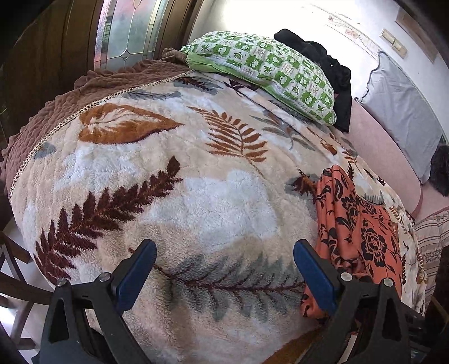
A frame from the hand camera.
Measure how much further back the spot at pixel (361,151) is relative to the garment near (356,223). I need it in meters. Number only.
0.327
Along the optical axis, what's the offset from the spot at pixel (185,183) to the green-and-white pillow near (266,73)? I need it in meters. Number only.
0.207
Tell me if the leaf-patterned fleece blanket near (196,168) is beyond 0.47 meters from the camera.
no
